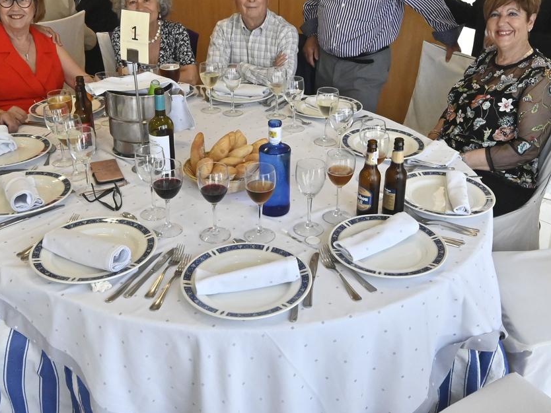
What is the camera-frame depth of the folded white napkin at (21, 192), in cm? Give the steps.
Opposite edges: (13, 172), (28, 210)
True size across the line of sight ≈ 12.0 cm
Size in the image = sqrt((28 - 13)^2 + (210 - 172)^2) = 41 px
Focal length ≈ 650 px
Distance = focal length * true size / size in the image = 650 * 12.0 / 41 = 190.2 cm
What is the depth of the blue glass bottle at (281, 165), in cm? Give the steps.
Opposite edges: (274, 119), (274, 217)
True size across the line of sight ≈ 28.3 cm
Size in the image = 217 - 119 = 98 px
Distance = focal length * true size / size in the image = 650 * 28.3 / 98 = 187.7 cm
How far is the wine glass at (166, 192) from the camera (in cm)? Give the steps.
Opposite edges: (161, 148), (163, 237)
True size across the line of sight ≈ 24.3 cm
Size in the image = sqrt((163 - 161)^2 + (237 - 148)^2) = 89 px
Distance = focal length * true size / size in the image = 650 * 24.3 / 89 = 177.5 cm
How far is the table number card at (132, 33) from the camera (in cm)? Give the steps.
Opposite edges: (139, 11), (139, 63)
True size across the line of sight ≈ 17.2 cm
Size in the image = 63 - 11 = 52 px
Distance = focal length * true size / size in the image = 650 * 17.2 / 52 = 215.0 cm
